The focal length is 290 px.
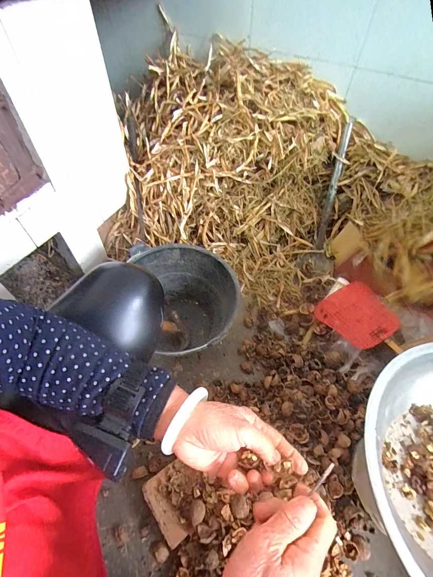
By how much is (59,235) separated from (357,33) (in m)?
0.92

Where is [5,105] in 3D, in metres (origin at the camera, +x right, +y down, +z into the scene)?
(-0.389, -0.338, 0.529)

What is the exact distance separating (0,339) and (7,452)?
0.16 metres

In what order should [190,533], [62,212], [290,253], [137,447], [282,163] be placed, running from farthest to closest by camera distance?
[290,253], [282,163], [62,212], [137,447], [190,533]

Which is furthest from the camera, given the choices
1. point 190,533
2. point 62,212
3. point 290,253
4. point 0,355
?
point 290,253

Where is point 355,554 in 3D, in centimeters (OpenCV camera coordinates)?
(25.7, 49.4, 53.1)

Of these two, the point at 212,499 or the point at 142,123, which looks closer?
the point at 212,499

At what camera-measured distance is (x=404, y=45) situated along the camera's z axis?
0.71 m

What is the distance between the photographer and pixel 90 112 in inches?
31.71

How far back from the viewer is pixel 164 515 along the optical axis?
1.754 feet

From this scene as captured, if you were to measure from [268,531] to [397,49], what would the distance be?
40.23 inches

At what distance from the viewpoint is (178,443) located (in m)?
0.30

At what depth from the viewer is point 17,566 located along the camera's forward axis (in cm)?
27.9

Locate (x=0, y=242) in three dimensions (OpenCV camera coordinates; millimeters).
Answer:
(-461, -99, 612)

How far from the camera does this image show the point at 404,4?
0.65 meters

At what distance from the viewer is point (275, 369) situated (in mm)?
745

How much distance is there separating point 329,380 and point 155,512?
459 mm

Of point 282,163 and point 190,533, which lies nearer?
point 190,533

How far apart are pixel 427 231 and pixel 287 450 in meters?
0.84

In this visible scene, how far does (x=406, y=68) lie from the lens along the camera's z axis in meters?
0.74

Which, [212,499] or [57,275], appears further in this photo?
[57,275]

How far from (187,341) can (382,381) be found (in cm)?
47.8

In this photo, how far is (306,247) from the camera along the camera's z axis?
900 mm
